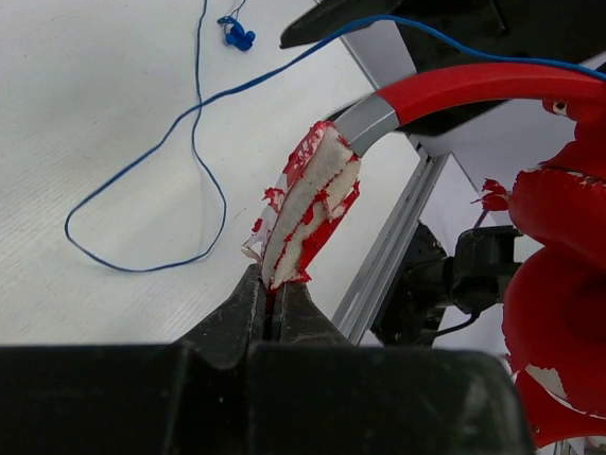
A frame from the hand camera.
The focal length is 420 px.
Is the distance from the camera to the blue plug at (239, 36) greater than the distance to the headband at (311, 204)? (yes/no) Yes.
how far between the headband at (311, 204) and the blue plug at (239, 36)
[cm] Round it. 41
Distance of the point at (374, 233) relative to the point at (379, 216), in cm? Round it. 3
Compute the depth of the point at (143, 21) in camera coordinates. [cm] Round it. 40
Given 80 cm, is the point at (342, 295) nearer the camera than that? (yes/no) Yes.
